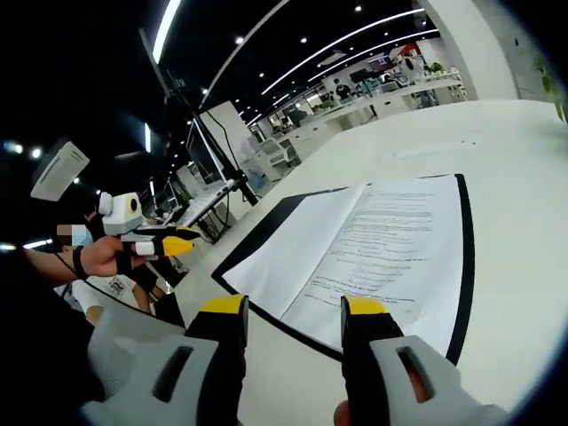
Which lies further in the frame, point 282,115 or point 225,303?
point 282,115

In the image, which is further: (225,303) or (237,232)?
(237,232)

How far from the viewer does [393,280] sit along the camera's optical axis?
0.17m

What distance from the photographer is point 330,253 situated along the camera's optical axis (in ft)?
0.85

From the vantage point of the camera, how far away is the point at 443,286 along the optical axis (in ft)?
0.41

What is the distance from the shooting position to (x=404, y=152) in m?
0.40

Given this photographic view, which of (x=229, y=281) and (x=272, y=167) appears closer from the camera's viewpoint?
(x=229, y=281)

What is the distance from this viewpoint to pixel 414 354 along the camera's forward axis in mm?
41

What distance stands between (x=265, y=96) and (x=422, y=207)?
6.00 m

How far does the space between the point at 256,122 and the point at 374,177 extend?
18.347 feet

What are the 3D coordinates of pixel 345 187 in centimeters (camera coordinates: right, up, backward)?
(12.6, 6.9, -42.1)

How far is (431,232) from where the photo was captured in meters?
0.18

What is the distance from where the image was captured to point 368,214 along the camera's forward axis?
282 millimetres

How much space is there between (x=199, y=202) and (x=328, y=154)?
0.55 metres

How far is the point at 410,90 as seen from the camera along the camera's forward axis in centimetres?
165.9

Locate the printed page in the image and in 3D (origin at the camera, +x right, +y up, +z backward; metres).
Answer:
(390,240), at (0.126, -0.030, -0.215)

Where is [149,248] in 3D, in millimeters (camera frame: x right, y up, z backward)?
(-215, -48, -223)

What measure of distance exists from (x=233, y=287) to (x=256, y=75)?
5.31m
